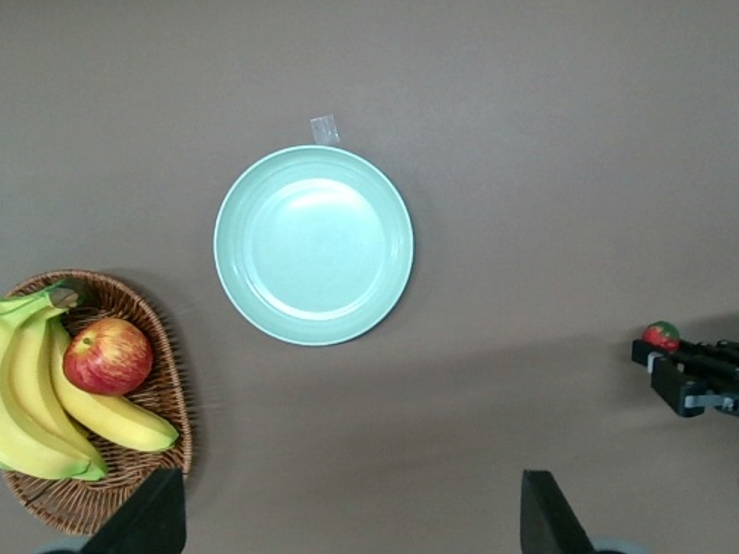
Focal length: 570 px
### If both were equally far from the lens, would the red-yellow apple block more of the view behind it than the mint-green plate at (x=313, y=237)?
no

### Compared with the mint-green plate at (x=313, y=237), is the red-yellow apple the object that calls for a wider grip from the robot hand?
no

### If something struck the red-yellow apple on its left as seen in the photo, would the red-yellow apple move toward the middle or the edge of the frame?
the middle

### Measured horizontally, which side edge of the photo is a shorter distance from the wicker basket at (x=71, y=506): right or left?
left

